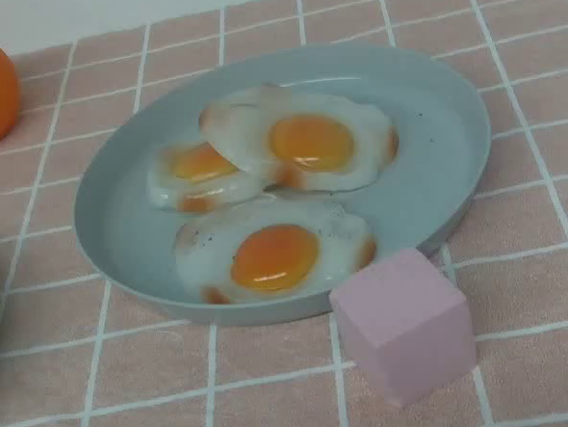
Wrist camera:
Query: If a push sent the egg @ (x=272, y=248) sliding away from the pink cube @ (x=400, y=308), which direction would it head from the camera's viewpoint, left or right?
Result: Left.
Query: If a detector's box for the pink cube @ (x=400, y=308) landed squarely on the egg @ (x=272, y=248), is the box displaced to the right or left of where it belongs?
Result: Left.
